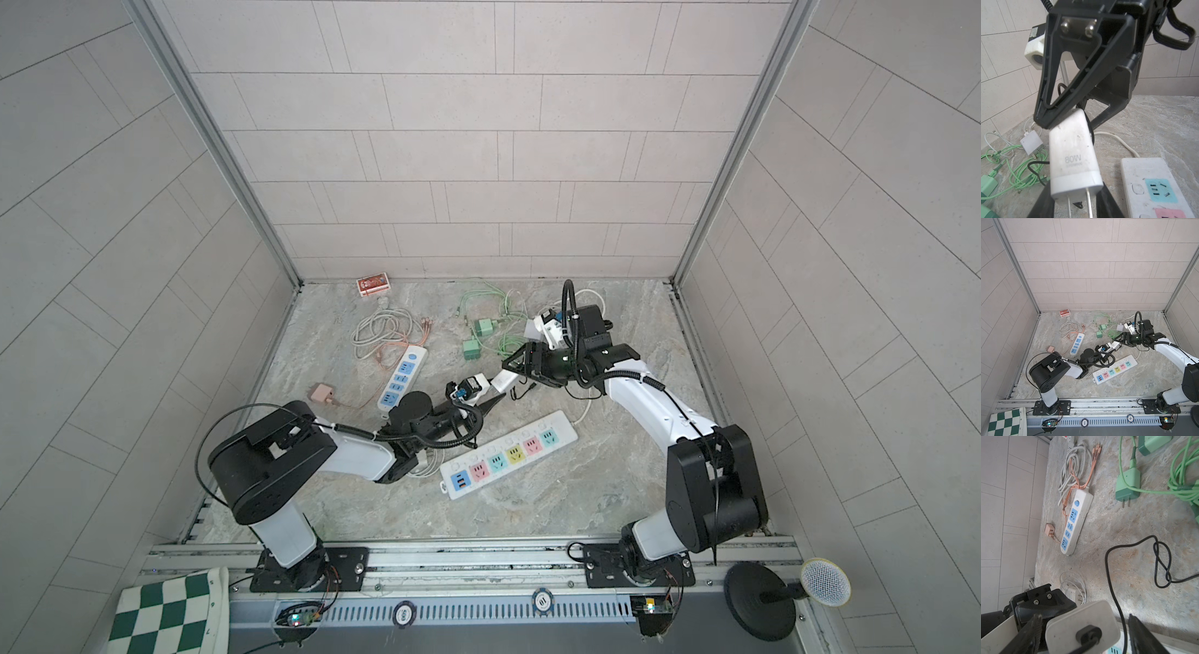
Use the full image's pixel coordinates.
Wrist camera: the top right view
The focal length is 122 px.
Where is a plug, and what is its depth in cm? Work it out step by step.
Location: (1073, 160)
Opposite edges: (1049, 164), (1097, 162)
Apparent size = sqrt((1097 - 1049)**2 + (164 - 162)**2) = 48 px
Physical size ~ 3.1 cm
Distance from the camera = focal length * physical size / apparent size = 122 * 3.1 / 48 = 7.9 cm
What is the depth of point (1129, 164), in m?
0.237
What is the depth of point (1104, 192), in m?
0.076
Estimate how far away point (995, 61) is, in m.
0.482
